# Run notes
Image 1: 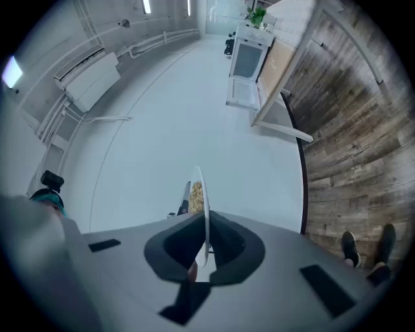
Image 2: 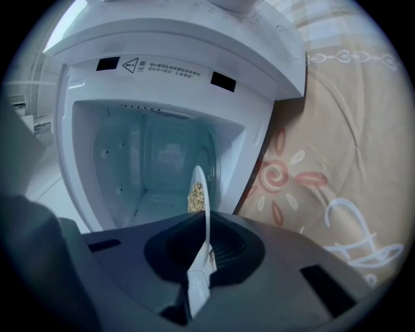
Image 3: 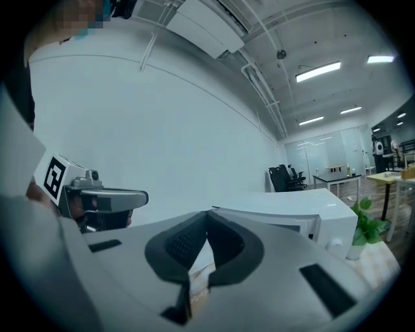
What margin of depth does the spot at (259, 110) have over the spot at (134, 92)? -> 217.2 cm
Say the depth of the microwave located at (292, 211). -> 19.8 cm
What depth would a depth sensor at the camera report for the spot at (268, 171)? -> 208.2 cm
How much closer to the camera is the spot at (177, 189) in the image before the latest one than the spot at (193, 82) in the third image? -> 52.1 cm
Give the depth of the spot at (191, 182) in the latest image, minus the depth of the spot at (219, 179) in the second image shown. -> 58.4 cm
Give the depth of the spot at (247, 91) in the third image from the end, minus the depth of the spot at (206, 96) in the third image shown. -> -39.0 cm
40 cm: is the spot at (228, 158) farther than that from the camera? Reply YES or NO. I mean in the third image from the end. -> YES
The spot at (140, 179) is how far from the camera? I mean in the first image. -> 71.2 cm
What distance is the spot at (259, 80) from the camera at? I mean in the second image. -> 7.0 cm
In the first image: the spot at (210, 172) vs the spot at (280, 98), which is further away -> the spot at (280, 98)
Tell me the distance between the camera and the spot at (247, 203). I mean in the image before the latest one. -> 13.4 cm
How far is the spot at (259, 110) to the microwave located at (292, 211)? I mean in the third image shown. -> 341.8 cm
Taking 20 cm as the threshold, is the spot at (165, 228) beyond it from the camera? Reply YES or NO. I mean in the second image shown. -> NO
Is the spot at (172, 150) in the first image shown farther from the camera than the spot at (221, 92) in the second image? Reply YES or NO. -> YES
